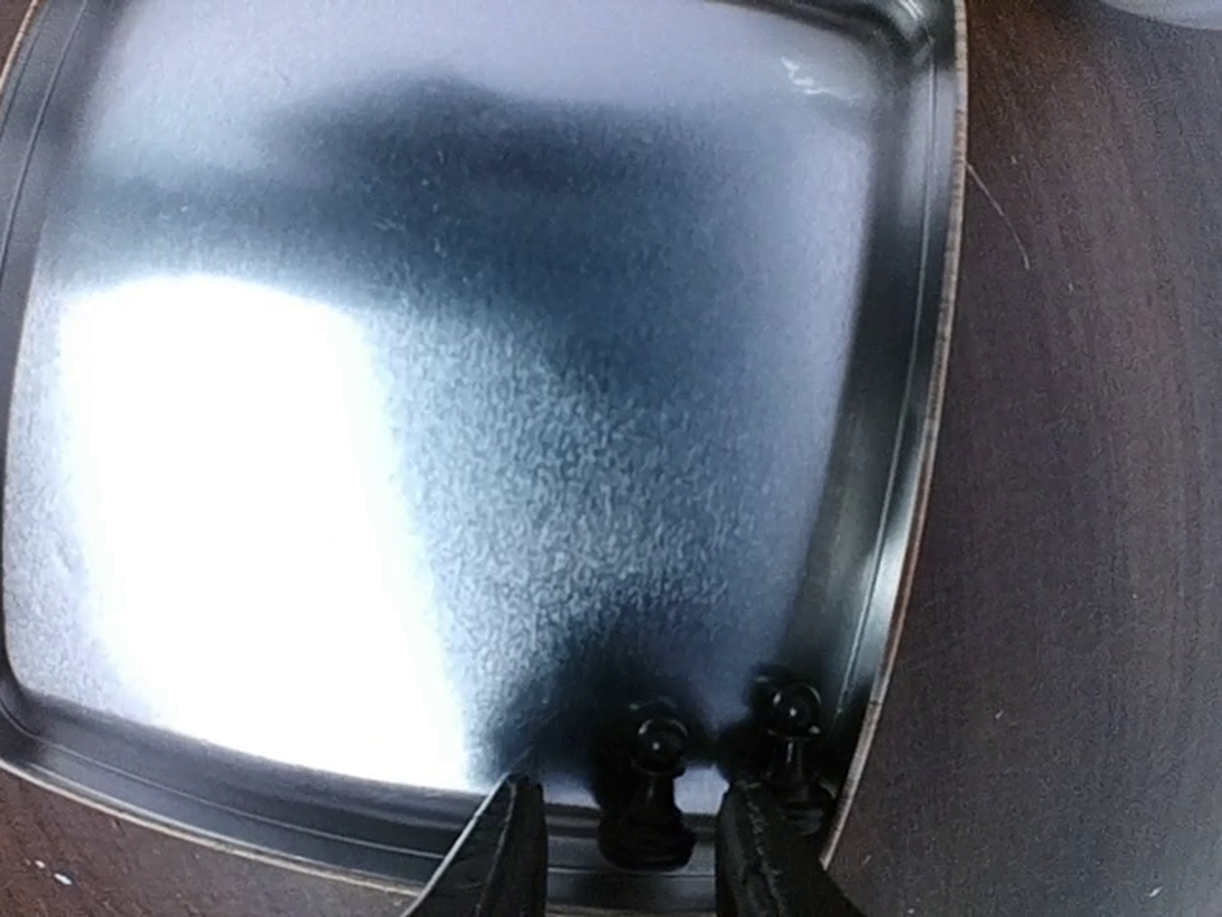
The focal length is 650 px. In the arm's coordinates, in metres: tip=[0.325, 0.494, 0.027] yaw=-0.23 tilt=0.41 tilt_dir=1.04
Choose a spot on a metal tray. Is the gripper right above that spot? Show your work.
Metal tray: at (472, 354)
Going straight down, the gripper lands at: (630, 798)
Error right in the picture ≈ -0.022 m
Error up in the picture ≈ 0.070 m
Picture right, in the arm's axes = (cos(yaw), sin(yaw)) = (cos(-0.23), sin(-0.23)) = (0.974, -0.228)
Picture up, in the arm's axes = (-sin(yaw), cos(yaw)) = (0.228, 0.974)
Move = error right × picture right + error up × picture up = -0.022 × (0.974, -0.228) + 0.070 × (0.228, 0.974) = (-0.005, 0.073) m
New position = tip + move = (0.325, 0.494) + (-0.005, 0.073) = (0.320, 0.567) m
Distance to move = √((-0.005)² + 0.073²) = 0.073 m
Lined up (within 0.02 m)? 0.073 ≥ 0.02, so no
